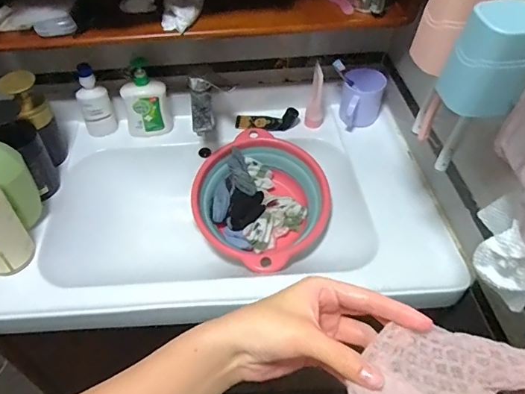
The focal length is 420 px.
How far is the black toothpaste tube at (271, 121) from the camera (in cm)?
94.0
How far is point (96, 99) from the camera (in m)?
0.877
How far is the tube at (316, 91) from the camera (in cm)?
88.7
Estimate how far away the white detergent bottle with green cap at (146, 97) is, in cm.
91.1
